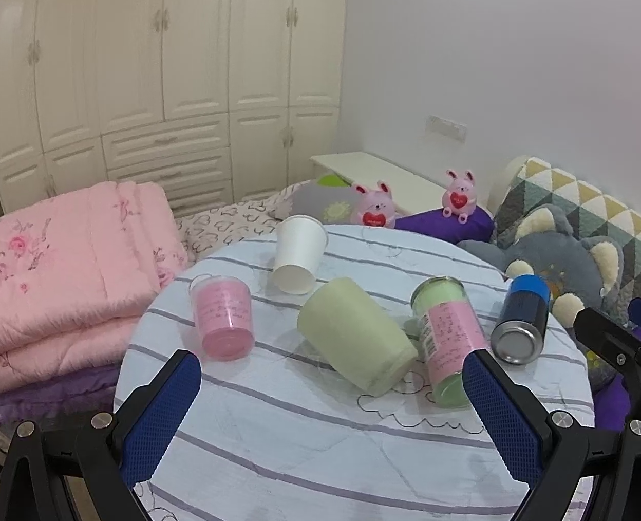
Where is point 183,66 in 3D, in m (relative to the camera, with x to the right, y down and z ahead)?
(-0.789, -1.104, 1.440)

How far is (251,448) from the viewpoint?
0.750ft

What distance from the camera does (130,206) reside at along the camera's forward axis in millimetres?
1076

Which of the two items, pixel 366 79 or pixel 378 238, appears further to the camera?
pixel 366 79

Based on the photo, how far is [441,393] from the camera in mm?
250

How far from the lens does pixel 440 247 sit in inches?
20.18

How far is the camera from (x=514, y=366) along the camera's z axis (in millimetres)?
301

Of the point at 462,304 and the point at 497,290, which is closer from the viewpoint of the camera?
the point at 462,304

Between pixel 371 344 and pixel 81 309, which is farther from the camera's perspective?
pixel 81 309

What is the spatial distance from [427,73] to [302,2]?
97.0 centimetres

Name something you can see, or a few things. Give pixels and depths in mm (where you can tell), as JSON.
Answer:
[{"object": "pink-labelled green jar", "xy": [447, 339], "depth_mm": 267}, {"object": "pale green cup", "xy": [356, 342], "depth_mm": 270}, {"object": "folded pink quilt", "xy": [44, 283]}, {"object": "white paper cup", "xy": [298, 255], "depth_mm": 385}, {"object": "pink cup", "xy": [224, 319], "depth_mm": 289}, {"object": "round striped table", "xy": [316, 478], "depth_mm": 209}]

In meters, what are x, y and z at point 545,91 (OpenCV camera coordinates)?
(0.853, -0.651, 0.855)

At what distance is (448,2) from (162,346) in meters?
1.704

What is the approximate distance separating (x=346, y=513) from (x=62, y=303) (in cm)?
74.0

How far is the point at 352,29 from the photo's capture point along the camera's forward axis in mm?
1669

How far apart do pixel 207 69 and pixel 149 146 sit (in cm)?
56.2

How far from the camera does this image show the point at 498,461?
209 millimetres

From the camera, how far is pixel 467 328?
0.271 meters
